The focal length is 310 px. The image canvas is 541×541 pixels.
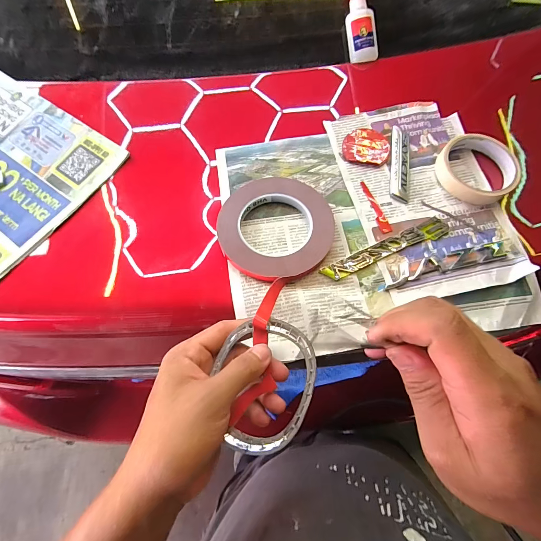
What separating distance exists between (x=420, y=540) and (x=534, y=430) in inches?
7.00

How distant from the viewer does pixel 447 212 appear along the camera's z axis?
0.352 meters

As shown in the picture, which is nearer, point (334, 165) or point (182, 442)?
point (182, 442)

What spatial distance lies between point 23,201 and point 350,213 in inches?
15.56

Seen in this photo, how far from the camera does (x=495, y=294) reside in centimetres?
31.5

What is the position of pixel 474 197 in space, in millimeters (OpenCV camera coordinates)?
(232, -82, 347)

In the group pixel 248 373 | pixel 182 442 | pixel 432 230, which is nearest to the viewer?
pixel 182 442

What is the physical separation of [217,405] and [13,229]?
33.6 cm

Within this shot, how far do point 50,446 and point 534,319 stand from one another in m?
1.741

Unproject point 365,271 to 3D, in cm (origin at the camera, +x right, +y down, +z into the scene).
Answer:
(10.0, 0.1, 32.2)

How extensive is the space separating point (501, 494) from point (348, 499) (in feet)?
0.542

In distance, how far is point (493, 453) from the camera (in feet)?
0.471

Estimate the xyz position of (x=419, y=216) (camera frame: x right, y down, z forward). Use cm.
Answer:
(17.1, -6.1, 35.1)

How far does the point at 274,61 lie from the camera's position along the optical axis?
1.466 feet

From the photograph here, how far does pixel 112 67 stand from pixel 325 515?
60.7cm

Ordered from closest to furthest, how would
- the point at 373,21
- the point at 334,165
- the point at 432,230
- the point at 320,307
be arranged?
the point at 320,307, the point at 432,230, the point at 334,165, the point at 373,21

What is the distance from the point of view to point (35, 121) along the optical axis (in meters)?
0.418

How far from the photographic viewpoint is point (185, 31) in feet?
1.456

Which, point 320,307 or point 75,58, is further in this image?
point 75,58

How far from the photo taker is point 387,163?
381 millimetres

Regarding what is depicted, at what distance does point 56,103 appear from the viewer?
422 millimetres

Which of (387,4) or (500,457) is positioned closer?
(500,457)

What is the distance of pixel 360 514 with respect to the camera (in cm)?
26.0
